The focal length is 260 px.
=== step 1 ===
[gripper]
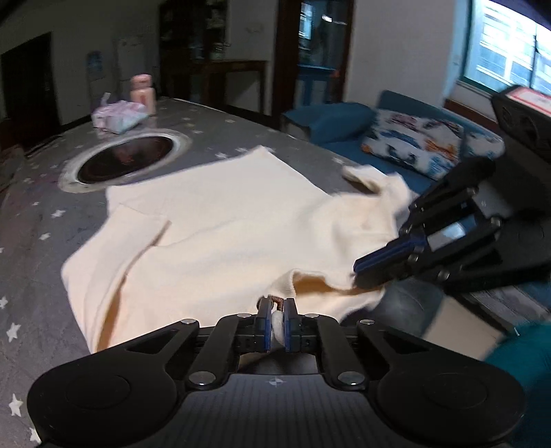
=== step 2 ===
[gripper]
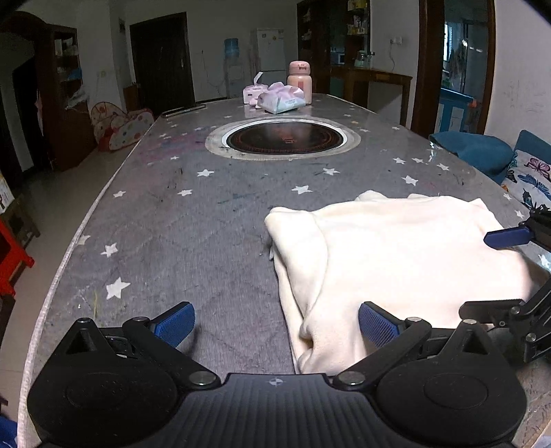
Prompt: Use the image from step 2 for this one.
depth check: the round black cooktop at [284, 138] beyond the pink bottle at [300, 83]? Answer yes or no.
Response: No

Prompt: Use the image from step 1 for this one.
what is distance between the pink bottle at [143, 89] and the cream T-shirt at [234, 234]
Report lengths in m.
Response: 0.71 meters

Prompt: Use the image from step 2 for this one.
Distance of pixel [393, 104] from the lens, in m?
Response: 2.27 meters

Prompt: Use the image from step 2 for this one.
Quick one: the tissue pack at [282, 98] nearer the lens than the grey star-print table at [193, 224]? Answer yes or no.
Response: No

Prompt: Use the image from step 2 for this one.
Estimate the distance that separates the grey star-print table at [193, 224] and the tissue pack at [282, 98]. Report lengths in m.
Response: 0.53 meters

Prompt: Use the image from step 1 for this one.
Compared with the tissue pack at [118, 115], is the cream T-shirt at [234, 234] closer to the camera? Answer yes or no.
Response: Yes

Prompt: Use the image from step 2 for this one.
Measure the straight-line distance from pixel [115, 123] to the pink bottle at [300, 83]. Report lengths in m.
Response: 3.37 meters

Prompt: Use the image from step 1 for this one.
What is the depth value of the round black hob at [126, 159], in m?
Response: 0.46 meters

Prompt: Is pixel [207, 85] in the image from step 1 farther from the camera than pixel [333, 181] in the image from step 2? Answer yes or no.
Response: Yes

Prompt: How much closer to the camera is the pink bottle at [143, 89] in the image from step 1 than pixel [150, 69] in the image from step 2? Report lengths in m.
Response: 2.68 meters

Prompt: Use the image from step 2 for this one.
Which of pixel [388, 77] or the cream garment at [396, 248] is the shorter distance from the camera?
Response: The cream garment at [396, 248]

